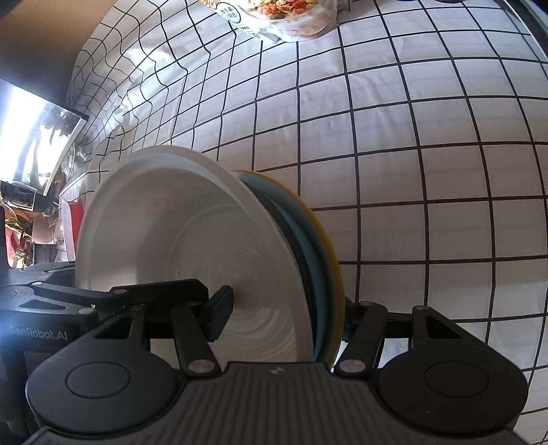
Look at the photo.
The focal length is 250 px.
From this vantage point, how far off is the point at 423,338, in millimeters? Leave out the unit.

62

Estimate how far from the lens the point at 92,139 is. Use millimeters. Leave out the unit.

541

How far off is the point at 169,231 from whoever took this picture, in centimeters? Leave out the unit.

14.4

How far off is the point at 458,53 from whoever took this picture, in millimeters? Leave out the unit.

131

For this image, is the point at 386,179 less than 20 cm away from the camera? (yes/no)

Yes

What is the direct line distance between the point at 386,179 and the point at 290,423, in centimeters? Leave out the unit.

16.4

